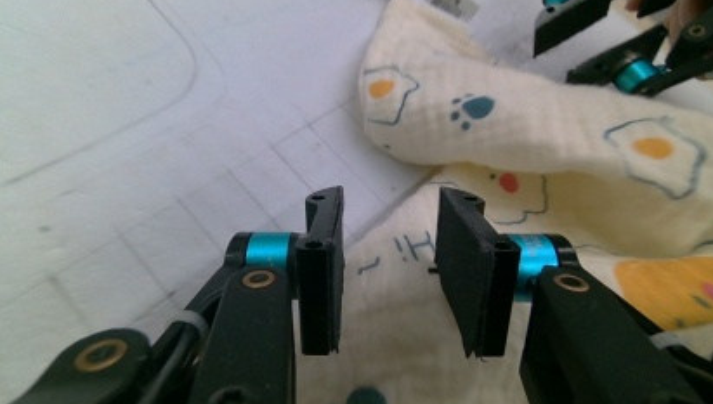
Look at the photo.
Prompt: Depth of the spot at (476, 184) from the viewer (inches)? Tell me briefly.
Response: Depth: 6.1 inches.

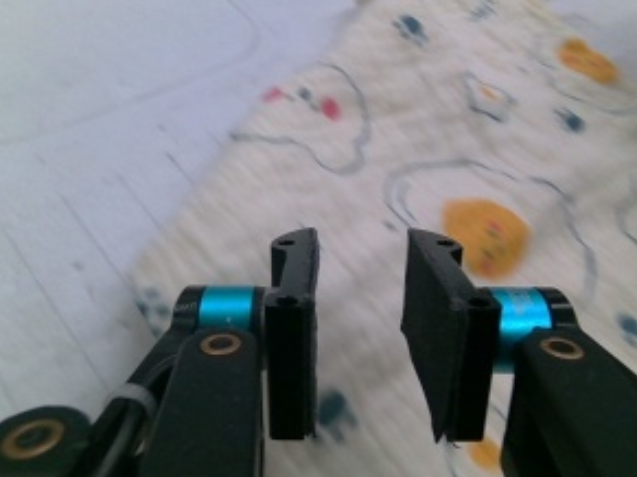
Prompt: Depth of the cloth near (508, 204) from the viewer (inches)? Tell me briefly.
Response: Depth: 7.9 inches.

